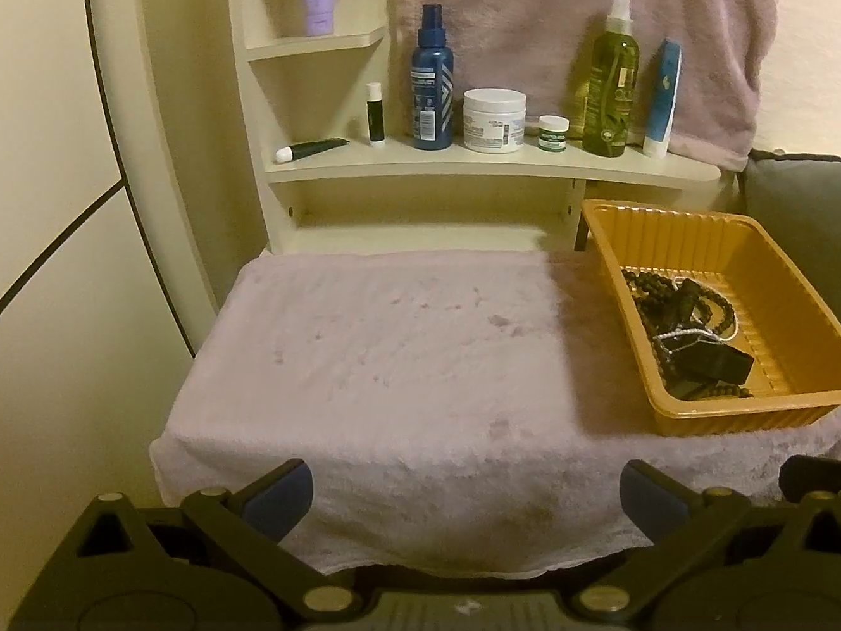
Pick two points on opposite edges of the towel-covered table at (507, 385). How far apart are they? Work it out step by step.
Real span: about 32.7 cm
Edge pixels: (507, 250), (507, 578)
Apparent span = 578 - 250 = 328 px
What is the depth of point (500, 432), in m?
0.32
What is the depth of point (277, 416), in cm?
32.2
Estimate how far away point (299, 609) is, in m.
0.06
